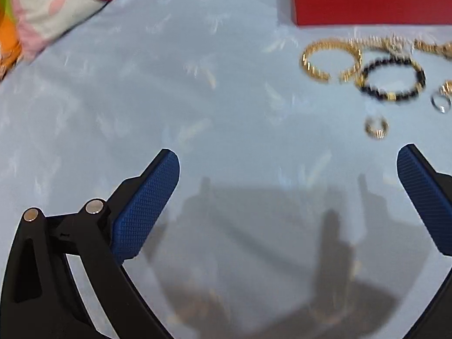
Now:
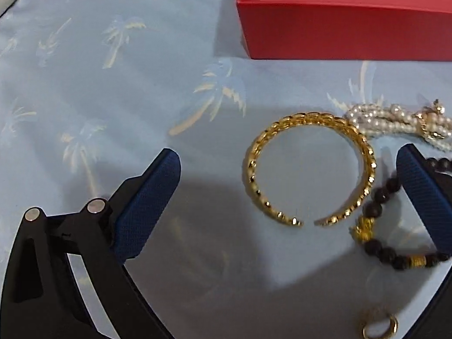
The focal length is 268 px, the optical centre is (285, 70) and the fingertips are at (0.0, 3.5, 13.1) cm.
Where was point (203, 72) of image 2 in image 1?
[272, 33]
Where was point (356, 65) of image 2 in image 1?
[356, 27]
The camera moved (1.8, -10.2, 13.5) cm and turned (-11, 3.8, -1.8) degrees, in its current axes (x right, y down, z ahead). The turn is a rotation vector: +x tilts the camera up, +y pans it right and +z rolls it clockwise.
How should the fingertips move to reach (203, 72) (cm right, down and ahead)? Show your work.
In image 1: (272, 33)
Lens distortion: small
With the camera's turn undone = (272, 33) rotated by (11, -3.8, 1.8) degrees = (255, -23)
Parallax in y = -23 - 72 = -95 px
Pixels from centre = -23 - 70 = -93 px
Depth = (focal length · move down - pixels from centre · move ahead) / parallax = (268 · (-10.2) - (-93) · 13.5) / (-95) = (-2733.6 - (-1255.5)) / (-95) = -1478.1 / (-95) = 15.6 cm
Right of the camera ≈ -4.9 cm
Down from the camera ≈ 0.2 cm
Offset = (right, down, depth) - fingertips = (-4.9, 0.2, 15.6) - (0.0, 3.5, 13.1) = (-4.9, -3.3, 2.5) cm
Would closing now pinch that exact spot? no
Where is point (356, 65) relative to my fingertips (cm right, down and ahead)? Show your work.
In image 1: (356, 27)
Lens distortion: small
With the camera's turn undone = (356, 27) rotated by (11, -3.8, 1.8) degrees = (342, -25)
Parallax in y = -25 - 65 = -90 px
Pixels from centre = -25 - 70 = -95 px
Depth = (focal length · move down - pixels from centre · move ahead) / parallax = (268 · (-10.2) - (-95) · 13.5) / (-90) = (-2733.6 - (-1282.5)) / (-90) = -1451.1 / (-90) = 16.1 cm
Right of the camera = (x - centre x) · depth / focal length = (356 - 285) · 16.1 / 268 = 4.3 cm
Down from the camera = (y - centre y) · depth / focal length = (65 - 70) · 16.1 / 268 = -0.3 cm
Offset = (right, down, depth) - fingertips = (4.3, -0.3, 16.1) - (0.0, 3.5, 13.1) = (4.3, -3.8, 3.0) cm
Would closing now pinch that exact spot? no
